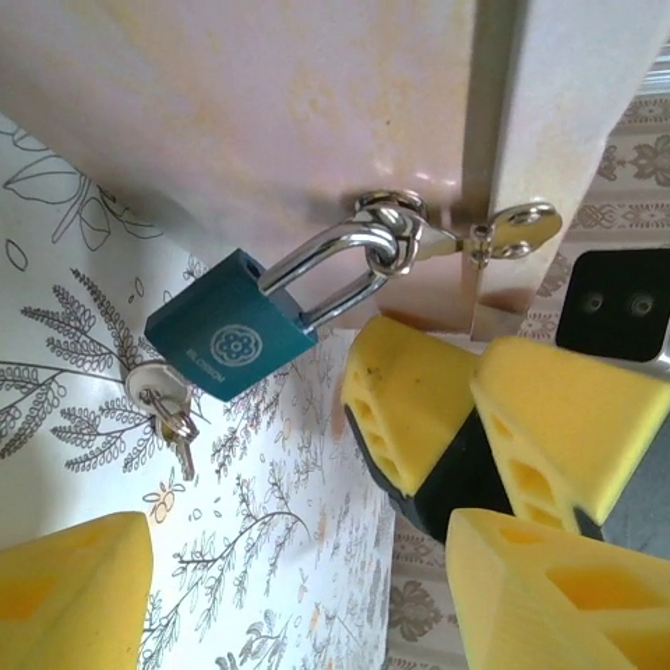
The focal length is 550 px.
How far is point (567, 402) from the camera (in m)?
0.12
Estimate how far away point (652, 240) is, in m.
0.65
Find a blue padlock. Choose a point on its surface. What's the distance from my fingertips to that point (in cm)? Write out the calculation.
Where the fingertips would meet: pixel (301, 534), depth ≈ 9.4 cm
Blue padlock: pixel (232, 328), depth ≈ 10.2 cm
Forward = object depth - fingertip depth = 10.2 - 9.4 = 0.8 cm
Right of the fingertips ≈ -1.3 cm
Down from the fingertips ≈ -3.6 cm
Total distance = √(forward² + right² + down²) = √(0.8² + (-1.3)² + (-3.6)²) = 3.9 cm
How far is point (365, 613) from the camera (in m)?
0.44
